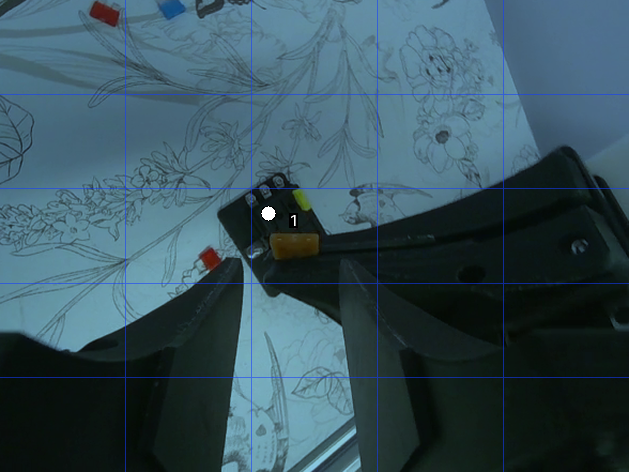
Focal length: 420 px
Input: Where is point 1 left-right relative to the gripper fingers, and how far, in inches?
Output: Left: 0.6 in.
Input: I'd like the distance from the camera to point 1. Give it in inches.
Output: 13.3 in.
